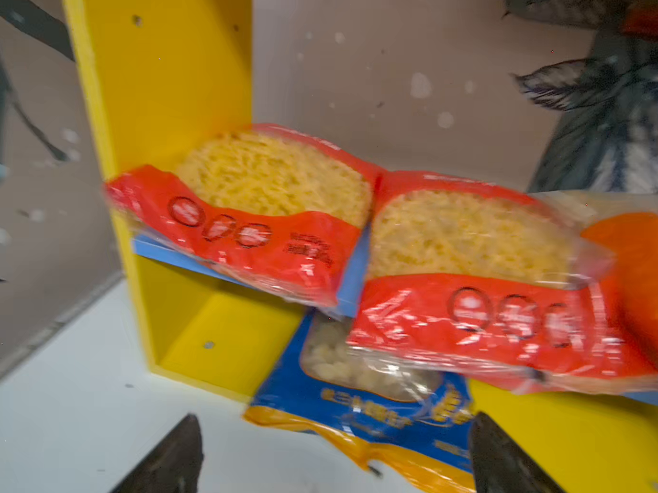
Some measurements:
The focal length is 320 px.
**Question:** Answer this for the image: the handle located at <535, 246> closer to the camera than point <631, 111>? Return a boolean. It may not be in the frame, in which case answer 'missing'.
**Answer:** missing

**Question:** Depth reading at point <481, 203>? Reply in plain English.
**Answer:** Looks like 24.7 cm.

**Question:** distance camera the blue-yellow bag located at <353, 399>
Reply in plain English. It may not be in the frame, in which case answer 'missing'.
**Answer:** Around 25.1 cm.

